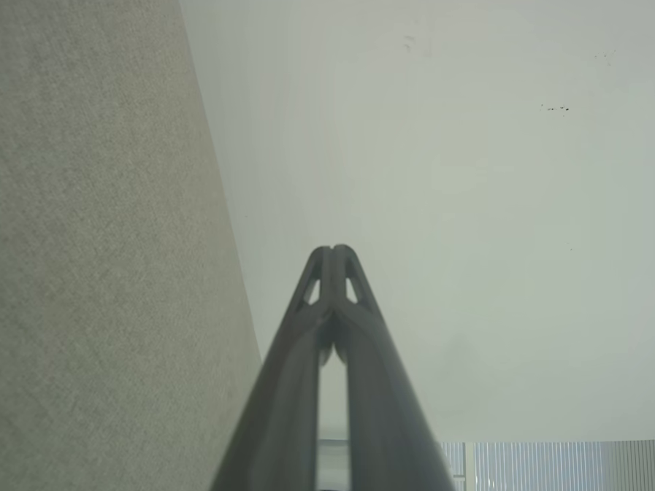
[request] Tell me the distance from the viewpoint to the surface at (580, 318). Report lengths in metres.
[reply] ~0.834 m.
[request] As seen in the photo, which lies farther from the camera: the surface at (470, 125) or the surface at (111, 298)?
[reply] The surface at (470, 125).
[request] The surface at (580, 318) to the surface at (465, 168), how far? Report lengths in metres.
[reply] ~0.532 m.
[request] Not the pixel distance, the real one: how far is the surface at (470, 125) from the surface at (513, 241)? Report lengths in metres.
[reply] ~0.276 m.
